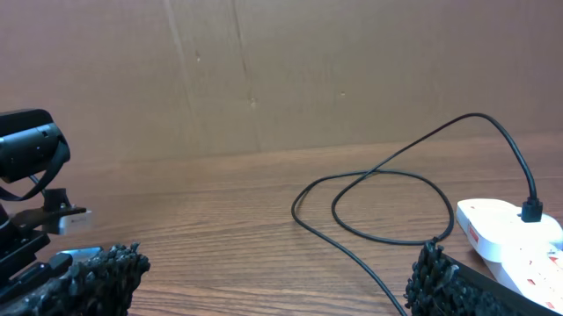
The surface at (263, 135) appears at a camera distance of 64.3 cm.
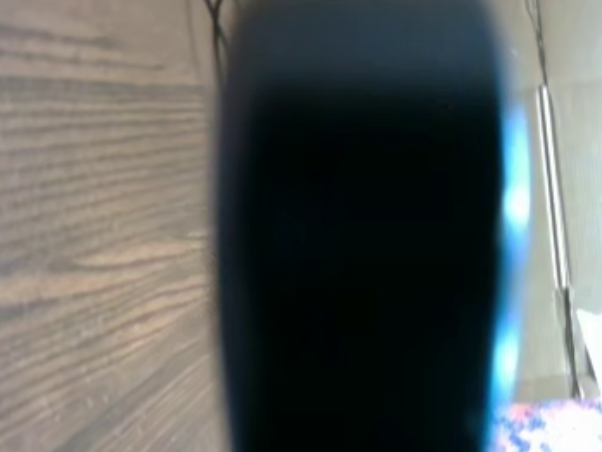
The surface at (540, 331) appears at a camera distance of 104.9 cm.
